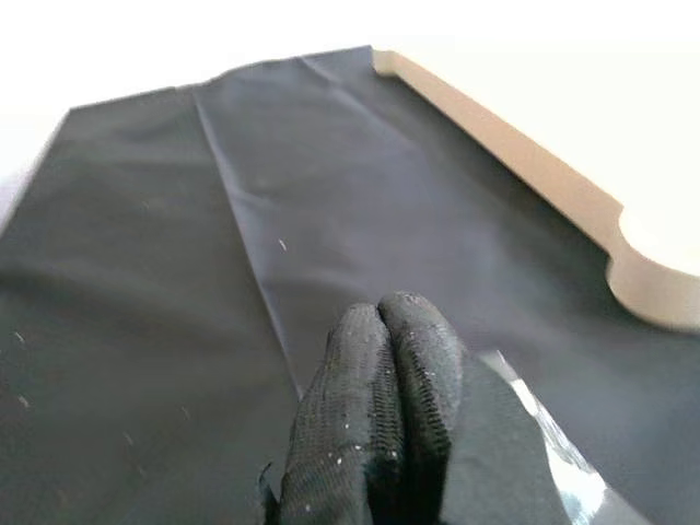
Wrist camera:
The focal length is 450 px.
Q: Camera distance of the spot at (268, 310) in mm? Reply in plain English.
A: The range from the camera to the spot at (268, 310) is 224 millimeters.
Q: Could you estimate how far the spot at (187, 105) is from the camera in mm? Reply in plain English.
A: The spot at (187, 105) is at a depth of 502 millimeters.
Q: What's the distance to the spot at (416, 340) from the camera position in mm? Reply in plain English.
A: In camera coordinates, the spot at (416, 340) has a depth of 73 millimeters.
Q: Estimate depth: the spot at (552, 230). [mm] Reply in plain English.
A: From the lens, the spot at (552, 230) is about 246 millimeters away.
Q: How far away does the spot at (419, 189) sit from the point where this was shot in mm? Reply in plain English.
A: The spot at (419, 189) lies at roughly 297 millimeters from the camera.
